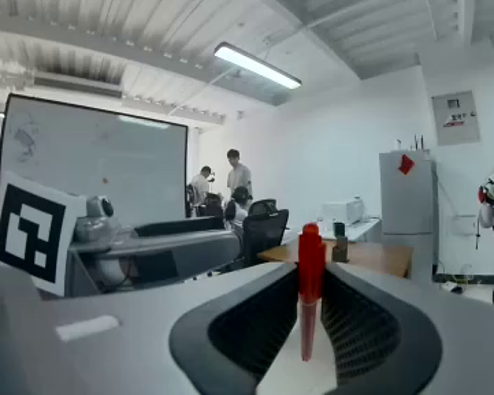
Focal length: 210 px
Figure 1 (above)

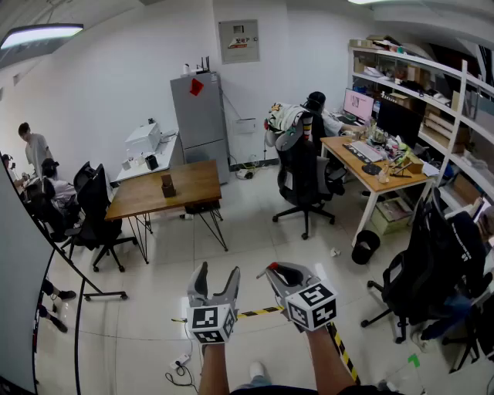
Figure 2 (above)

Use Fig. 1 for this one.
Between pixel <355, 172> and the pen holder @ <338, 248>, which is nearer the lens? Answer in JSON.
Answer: {"value": "pen holder @ <338, 248>"}
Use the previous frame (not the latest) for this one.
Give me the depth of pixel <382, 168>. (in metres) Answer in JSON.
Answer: {"value_m": 1.68}
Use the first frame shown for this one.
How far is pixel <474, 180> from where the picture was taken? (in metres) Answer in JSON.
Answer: {"value_m": 1.23}
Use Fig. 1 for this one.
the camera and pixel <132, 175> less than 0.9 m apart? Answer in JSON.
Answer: {"value": false}
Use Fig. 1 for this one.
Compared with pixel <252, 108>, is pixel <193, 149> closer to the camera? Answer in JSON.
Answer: {"value": false}
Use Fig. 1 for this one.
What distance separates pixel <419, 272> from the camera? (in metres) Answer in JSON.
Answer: {"value_m": 1.52}
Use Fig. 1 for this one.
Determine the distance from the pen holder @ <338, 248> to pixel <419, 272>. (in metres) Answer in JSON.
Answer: {"value_m": 1.20}
